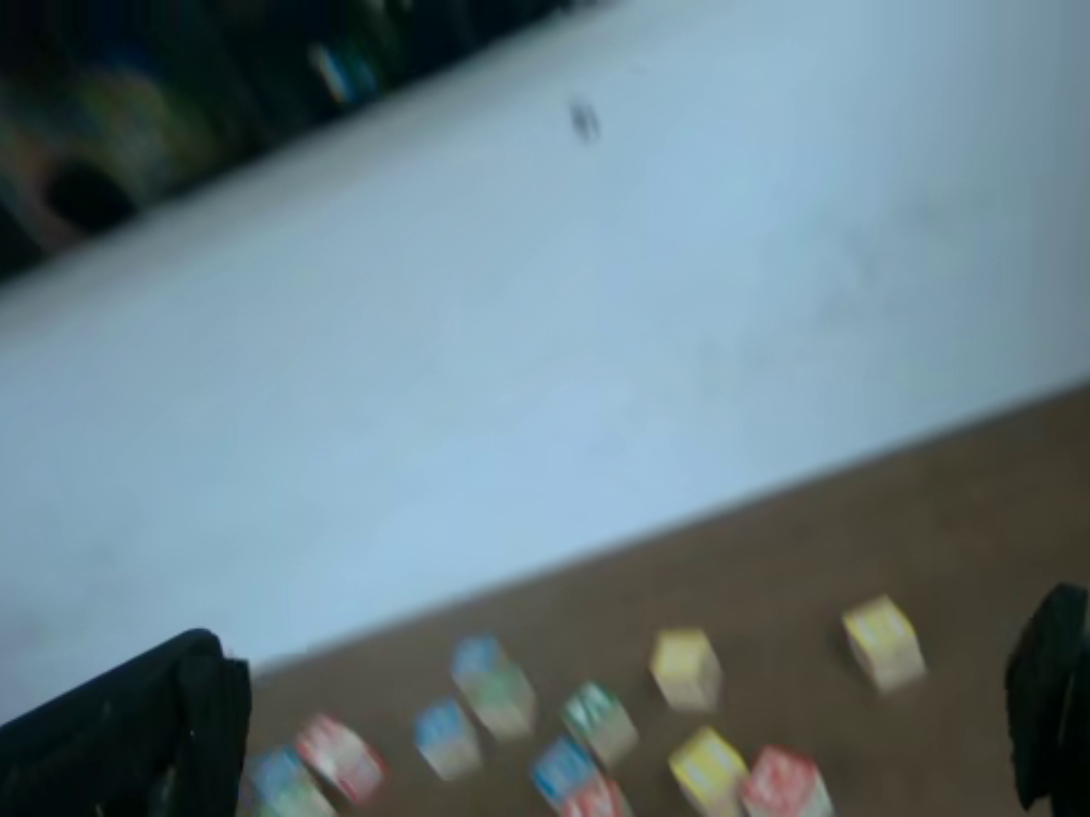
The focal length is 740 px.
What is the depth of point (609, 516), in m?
0.638
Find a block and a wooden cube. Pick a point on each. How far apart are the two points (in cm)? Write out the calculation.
Block: pixel (877, 625), depth ≈ 43.0 cm
Wooden cube: pixel (786, 770), depth ≈ 37.4 cm
Offset in the image plane ≈ 8.9 cm
Depth offset = 43.0 - 37.4 = 5.6 cm
Total distance = sqrt(offset in the image plane^2 + depth offset^2) = sqrt(8.9^2 + 5.6^2) = 10.5 cm
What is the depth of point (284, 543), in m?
0.647
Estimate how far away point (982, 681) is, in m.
0.407
